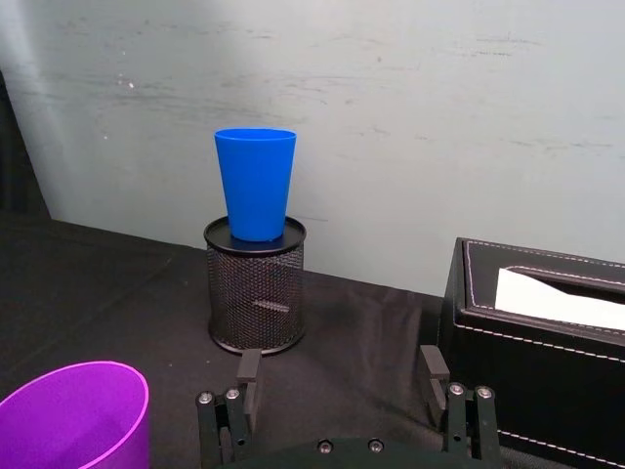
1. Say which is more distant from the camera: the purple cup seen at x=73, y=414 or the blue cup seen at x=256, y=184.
blue cup
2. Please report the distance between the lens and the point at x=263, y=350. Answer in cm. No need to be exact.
32
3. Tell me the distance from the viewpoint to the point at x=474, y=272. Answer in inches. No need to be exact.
11
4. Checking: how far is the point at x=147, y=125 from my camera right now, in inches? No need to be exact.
31
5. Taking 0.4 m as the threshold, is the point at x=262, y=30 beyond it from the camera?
Yes.
